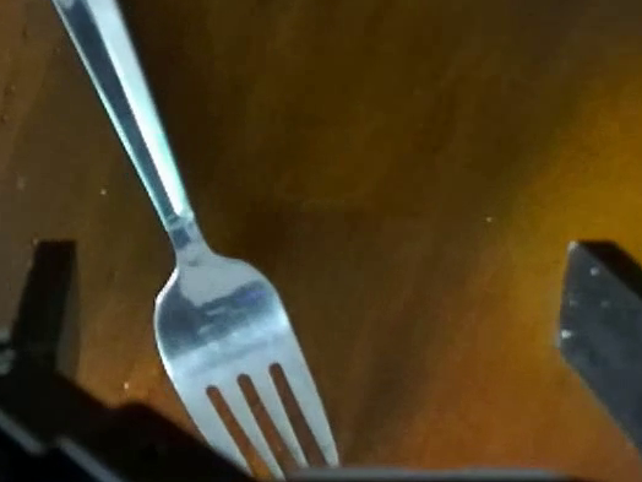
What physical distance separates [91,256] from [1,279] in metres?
0.021

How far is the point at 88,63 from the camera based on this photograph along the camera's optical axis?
18.2 centimetres

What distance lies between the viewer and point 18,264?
0.192 m

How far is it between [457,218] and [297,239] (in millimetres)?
35

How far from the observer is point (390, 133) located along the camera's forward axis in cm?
19.8

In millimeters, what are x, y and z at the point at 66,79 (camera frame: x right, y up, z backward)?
(-53, 34, -182)

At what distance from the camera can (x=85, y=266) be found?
0.638 feet

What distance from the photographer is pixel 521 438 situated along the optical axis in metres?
0.225

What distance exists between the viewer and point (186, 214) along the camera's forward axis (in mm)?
194

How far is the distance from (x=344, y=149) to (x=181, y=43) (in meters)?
0.042

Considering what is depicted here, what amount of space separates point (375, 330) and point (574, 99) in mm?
66

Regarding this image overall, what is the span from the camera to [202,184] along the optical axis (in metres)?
0.194

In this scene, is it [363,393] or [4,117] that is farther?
[363,393]

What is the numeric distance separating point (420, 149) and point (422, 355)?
0.048 metres

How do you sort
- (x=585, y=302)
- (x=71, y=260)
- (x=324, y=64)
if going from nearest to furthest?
(x=71, y=260) < (x=585, y=302) < (x=324, y=64)

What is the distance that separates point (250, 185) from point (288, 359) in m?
0.041

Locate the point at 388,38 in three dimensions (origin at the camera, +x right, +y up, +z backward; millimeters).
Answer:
(14, 43, -192)

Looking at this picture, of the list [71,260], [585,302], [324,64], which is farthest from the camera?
[324,64]

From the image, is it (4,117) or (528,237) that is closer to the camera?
(4,117)

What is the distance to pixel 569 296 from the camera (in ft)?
0.558

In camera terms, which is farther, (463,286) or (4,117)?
(463,286)

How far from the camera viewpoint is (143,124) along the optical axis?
187 millimetres

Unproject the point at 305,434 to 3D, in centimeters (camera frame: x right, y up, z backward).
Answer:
(-0.4, -4.4, -21.5)
